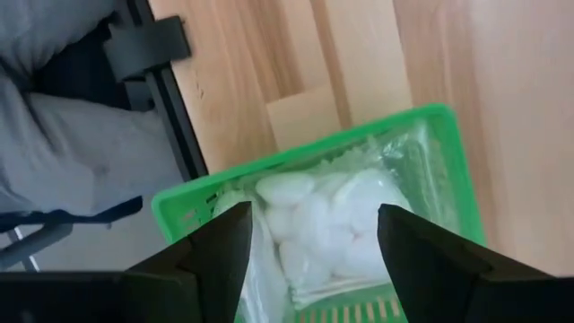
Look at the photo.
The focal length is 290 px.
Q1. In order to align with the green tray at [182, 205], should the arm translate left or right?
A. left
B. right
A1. A

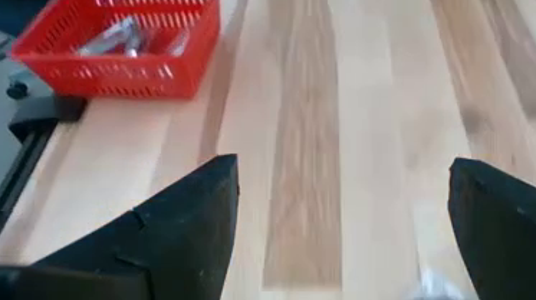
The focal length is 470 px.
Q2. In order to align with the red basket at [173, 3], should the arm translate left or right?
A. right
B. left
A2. B

